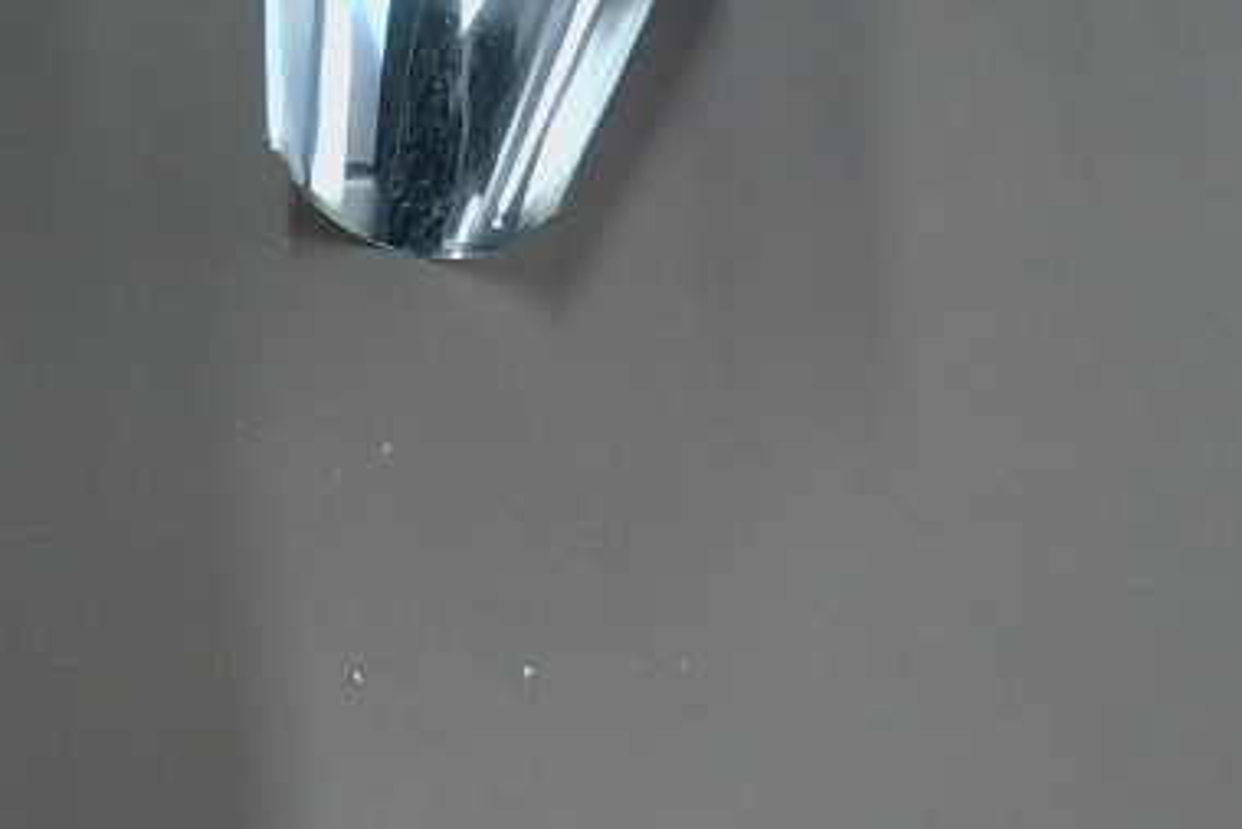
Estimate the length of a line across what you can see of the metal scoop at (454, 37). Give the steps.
Real size ≈ 8.3 cm
Edge pixels: (263, 37), (640, 37)
Size in pixels = 640 - 263 = 377 px
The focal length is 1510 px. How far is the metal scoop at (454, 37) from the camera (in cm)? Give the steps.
Distance from the camera = focal length · real size / size in pixels = 1510 · 8.3 / 377 = 33.2 cm
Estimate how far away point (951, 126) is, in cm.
35.5
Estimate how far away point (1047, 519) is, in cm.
35.8
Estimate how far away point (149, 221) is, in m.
0.362
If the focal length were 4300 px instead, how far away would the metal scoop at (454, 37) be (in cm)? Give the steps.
Distance from the camera = focal length · real size / size in pixels = 4300 · 8.3 / 377 = 94.7 cm
